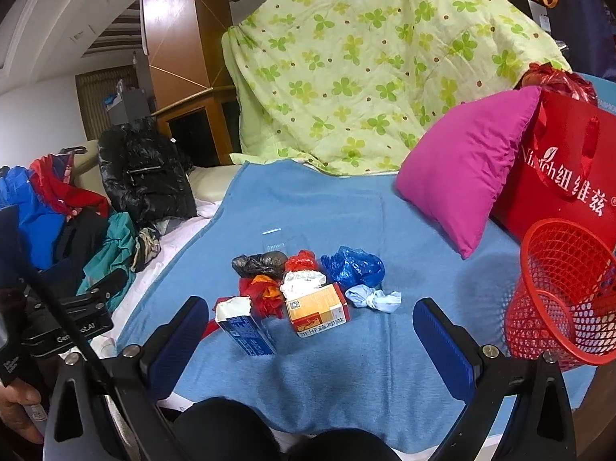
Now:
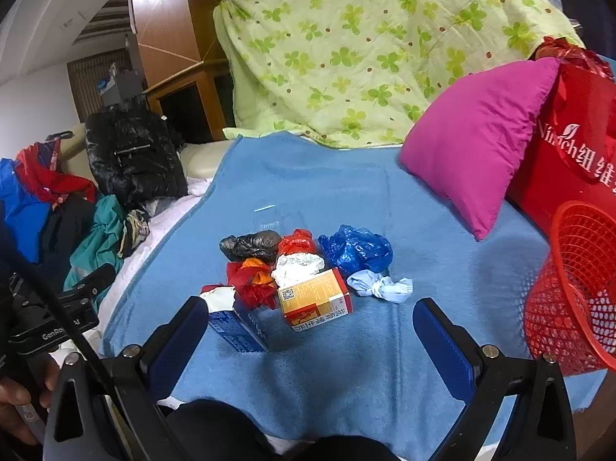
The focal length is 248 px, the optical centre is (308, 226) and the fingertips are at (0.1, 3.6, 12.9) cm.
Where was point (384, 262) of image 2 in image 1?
[377, 277]
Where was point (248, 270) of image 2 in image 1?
[258, 285]
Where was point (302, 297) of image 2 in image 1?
[307, 307]
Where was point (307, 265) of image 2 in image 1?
[311, 280]
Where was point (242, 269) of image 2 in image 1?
[252, 284]
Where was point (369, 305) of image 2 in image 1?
[364, 315]
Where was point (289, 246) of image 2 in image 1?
[294, 264]
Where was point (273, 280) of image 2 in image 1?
[281, 293]
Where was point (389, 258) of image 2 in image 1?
[382, 274]
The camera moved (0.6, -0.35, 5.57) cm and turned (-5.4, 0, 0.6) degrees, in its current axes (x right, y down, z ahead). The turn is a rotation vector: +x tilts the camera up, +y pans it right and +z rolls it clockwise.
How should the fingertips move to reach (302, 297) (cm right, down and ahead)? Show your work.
Match in image 1: (307, 307)
Lens distortion: too large to triangulate
Depth: about 29.0 cm
Right of the camera: about -0.8 cm
Down from the camera: about 8.6 cm
Offset = (right, down, depth) - fingertips = (-0.8, 8.6, 29.0) - (0.1, 3.6, 12.9) = (-0.9, 5.0, 16.1) cm
If I closed now, would that point be between the fingertips? no
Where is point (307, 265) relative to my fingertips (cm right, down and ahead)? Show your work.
Match in image 1: (311, 280)
Lens distortion: small
With the camera's turn undone = (311, 280) rotated by (5.4, 0, -0.6) degrees = (311, 256)
Disparity in y = 256 - 265 = -9 px, too small to triangulate
Depth: about 32.2 cm
Right of the camera: about -0.2 cm
Down from the camera: about 5.2 cm
Offset = (right, down, depth) - fingertips = (-0.2, 5.2, 32.2) - (0.1, 3.6, 12.9) = (-0.3, 1.6, 19.3) cm
If I closed now, would that point be between the fingertips? no
